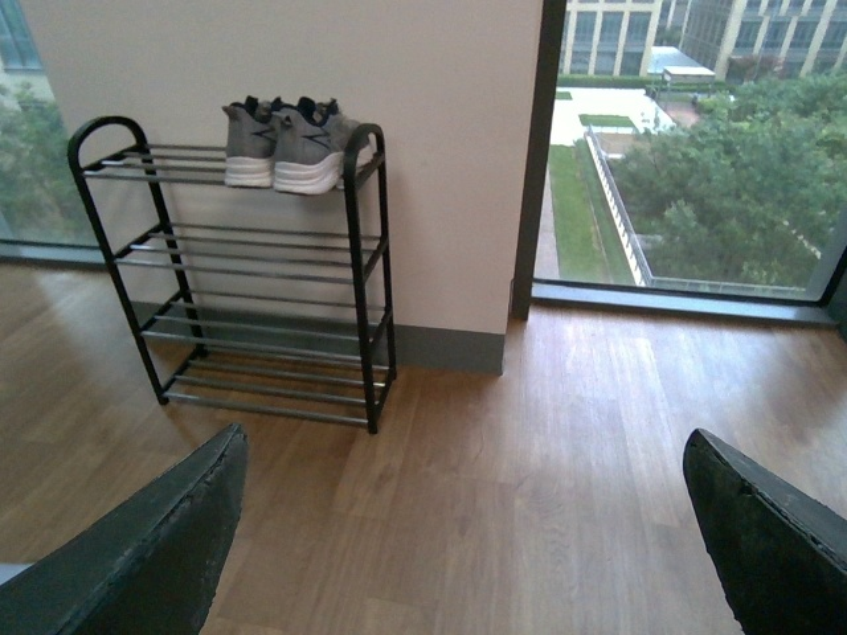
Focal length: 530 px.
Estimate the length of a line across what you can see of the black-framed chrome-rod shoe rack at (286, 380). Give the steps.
Actual span ≈ 56.3 cm
Opposite edges: (109, 270), (391, 279)
Apparent span = √((391 − 109)² + (279 − 270)²) = 282 px
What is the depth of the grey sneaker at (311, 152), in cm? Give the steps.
Actual span ≈ 13.3 cm
Opposite edges: (307, 193), (316, 104)
Apparent span = √((316 − 307)² + (193 − 104)²) = 89 px
Depth = focal length × actual span / apparent span = 530 × 13.3 / 89 = 79.2 cm
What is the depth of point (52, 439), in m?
1.10
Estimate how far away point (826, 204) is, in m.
1.23
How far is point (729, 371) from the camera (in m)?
1.25
